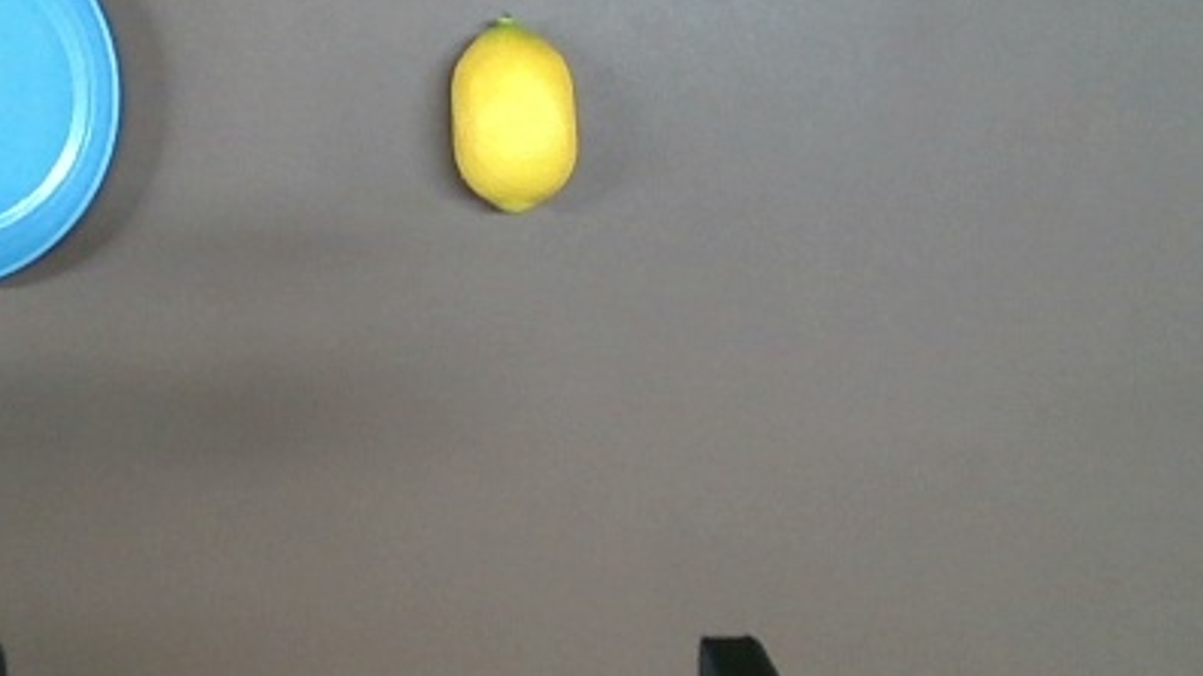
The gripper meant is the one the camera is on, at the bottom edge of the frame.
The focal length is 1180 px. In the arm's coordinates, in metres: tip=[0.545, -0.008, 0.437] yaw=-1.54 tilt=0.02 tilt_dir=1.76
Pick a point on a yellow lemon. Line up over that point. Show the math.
Yellow lemon: pixel (516, 119)
Going straight down, the gripper lands at: (424, 245)
Offset right in the image ≈ 0.043 m
Offset up in the image ≈ 0.064 m
Image right, in the arm's axes = (cos(yaw), sin(yaw)) = (cos(-1.54), sin(-1.54)) = (0.031, -1.000)
Image up, in the arm's axes = (-sin(yaw), cos(yaw)) = (1.000, 0.031)
Move = offset right · image right + offset up · image up = 0.043 · (0.031, -1.000) + 0.064 · (1.000, 0.031) = (0.065, -0.041) m
New position = tip + move = (0.545, -0.008) + (0.065, -0.041) = (0.610, -0.049) m
Length of the move = √(0.065² + (-0.041)²) = 0.077 m
Lined up before moving (within 0.02 m)? 0.077 ≥ 0.02, so no
